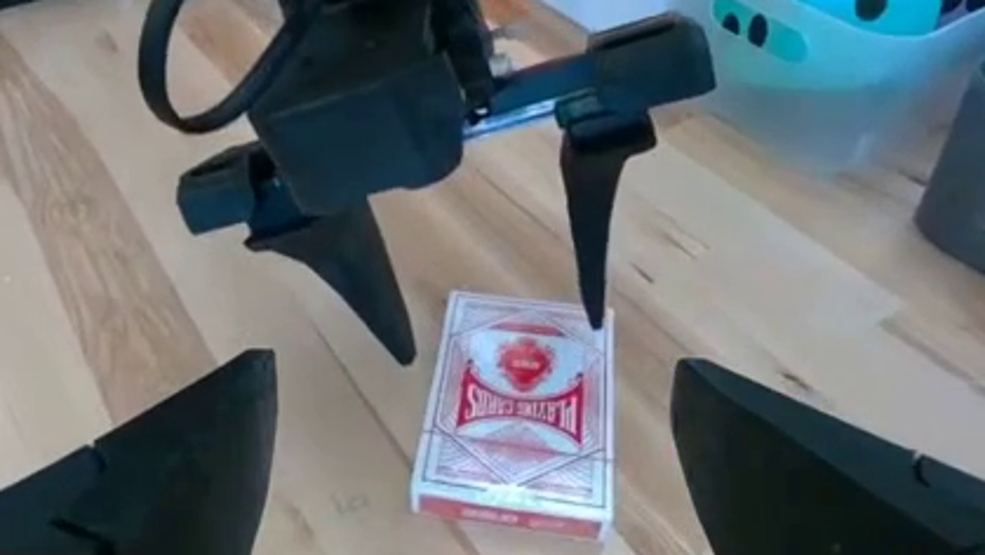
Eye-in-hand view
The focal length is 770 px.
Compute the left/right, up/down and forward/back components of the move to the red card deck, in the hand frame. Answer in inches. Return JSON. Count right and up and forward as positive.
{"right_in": 1.1, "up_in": -3.9, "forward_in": 5.2}

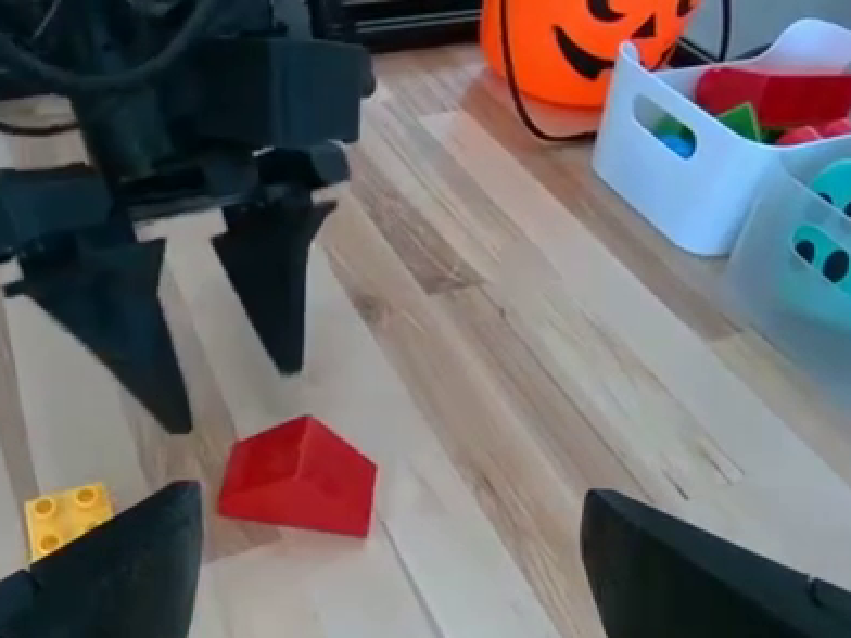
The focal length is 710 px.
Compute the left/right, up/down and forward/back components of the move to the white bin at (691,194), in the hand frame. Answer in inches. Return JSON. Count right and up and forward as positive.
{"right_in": 8.2, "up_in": 0.7, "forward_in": 13.6}

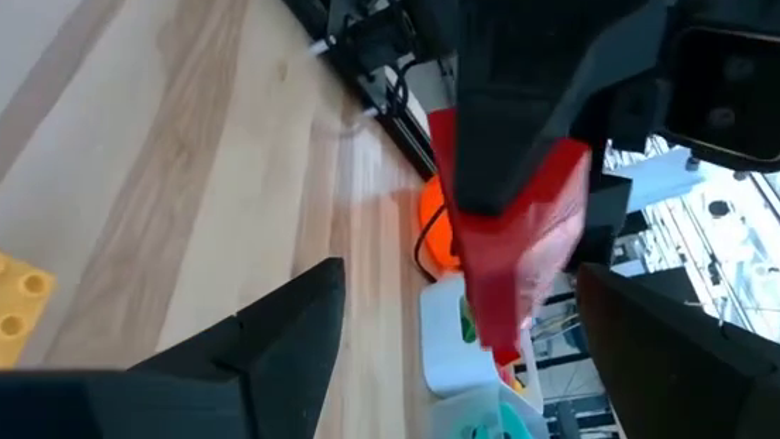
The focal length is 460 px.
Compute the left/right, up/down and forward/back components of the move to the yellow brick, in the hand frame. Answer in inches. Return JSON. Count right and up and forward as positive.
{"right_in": -6.2, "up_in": -1.2, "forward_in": 1.8}

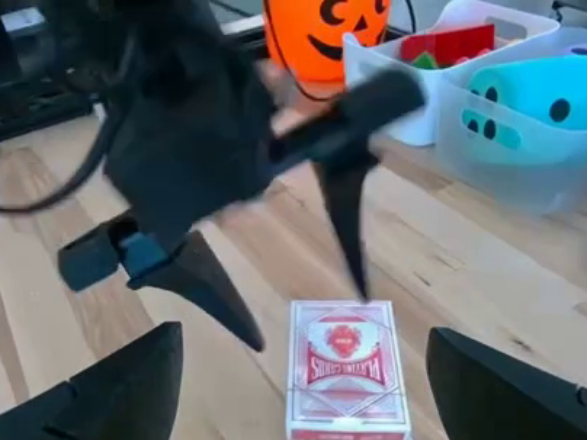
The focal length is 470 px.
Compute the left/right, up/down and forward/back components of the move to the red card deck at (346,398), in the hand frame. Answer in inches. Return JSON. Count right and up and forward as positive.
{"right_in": 1.4, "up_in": -4.4, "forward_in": 5.0}

